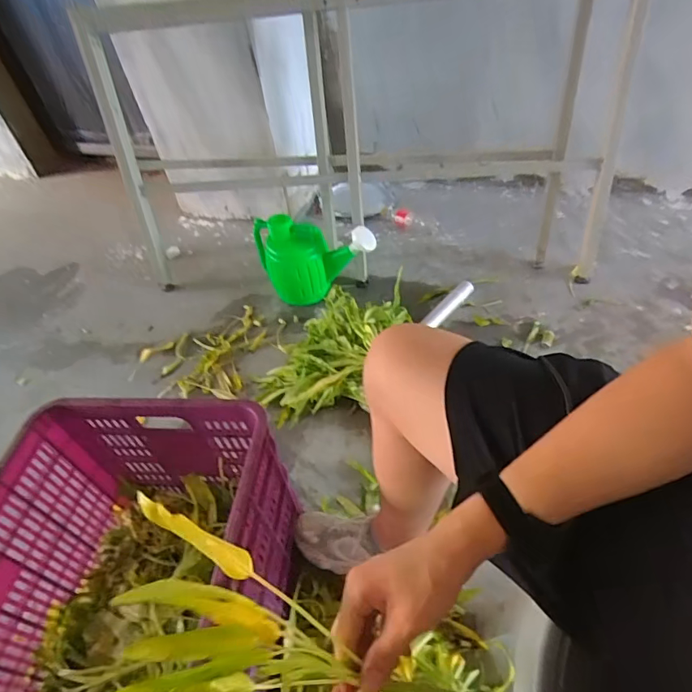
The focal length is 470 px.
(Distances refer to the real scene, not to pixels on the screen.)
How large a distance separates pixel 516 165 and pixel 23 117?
209.6cm

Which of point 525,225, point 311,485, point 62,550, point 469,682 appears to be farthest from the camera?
point 525,225

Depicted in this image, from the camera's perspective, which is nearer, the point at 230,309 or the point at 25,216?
the point at 230,309

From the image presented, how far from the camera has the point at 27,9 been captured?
1813mm

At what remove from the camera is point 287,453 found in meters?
1.108

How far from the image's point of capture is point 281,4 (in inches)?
43.00

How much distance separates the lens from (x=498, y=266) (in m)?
1.541

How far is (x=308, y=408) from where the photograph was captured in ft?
3.849

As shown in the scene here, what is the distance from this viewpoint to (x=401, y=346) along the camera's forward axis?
21.10 inches

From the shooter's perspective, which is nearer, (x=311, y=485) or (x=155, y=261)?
(x=311, y=485)

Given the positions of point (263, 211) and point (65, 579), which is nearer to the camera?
point (65, 579)

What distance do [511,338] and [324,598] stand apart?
0.826m

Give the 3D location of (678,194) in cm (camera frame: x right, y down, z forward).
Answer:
(119.2, -54.2, 166.4)

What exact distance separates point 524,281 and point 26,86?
7.345 feet

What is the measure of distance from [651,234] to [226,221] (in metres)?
1.506

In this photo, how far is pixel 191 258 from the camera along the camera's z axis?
5.656ft

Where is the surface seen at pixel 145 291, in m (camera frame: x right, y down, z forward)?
(-0.644, -0.173, 1.531)

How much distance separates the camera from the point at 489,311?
1.387 metres

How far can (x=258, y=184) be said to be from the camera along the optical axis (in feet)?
4.594

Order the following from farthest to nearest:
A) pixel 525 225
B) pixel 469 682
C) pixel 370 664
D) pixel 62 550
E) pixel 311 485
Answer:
pixel 525 225 > pixel 311 485 > pixel 62 550 > pixel 469 682 > pixel 370 664

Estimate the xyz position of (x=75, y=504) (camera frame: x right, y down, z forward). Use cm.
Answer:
(-49.7, 29.2, 86.3)

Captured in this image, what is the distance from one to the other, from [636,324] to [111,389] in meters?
1.484

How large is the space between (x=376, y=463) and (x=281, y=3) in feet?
3.473
